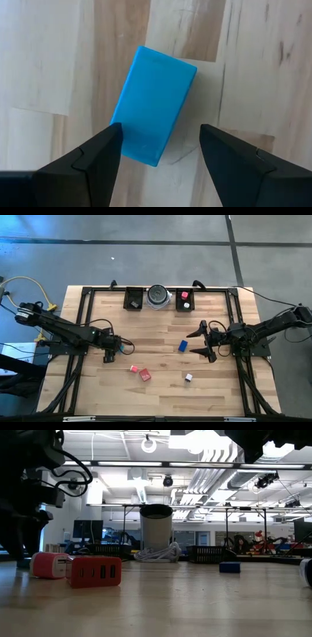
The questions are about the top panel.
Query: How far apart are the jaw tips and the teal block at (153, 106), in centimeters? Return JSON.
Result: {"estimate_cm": 1.9}
